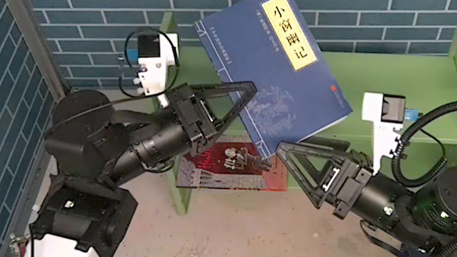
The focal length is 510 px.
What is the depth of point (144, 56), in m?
0.590
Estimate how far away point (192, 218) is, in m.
1.010
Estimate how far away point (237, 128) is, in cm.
61.6
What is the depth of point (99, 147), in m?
0.497
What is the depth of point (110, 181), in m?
0.522
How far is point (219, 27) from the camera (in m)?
0.631
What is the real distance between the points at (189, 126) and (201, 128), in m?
0.033
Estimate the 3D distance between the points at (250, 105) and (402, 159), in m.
0.189
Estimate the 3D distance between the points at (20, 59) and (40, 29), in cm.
8.0
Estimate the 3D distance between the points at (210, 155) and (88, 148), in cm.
47.3
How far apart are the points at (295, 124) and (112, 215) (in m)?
0.234
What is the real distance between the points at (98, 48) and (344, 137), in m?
0.777
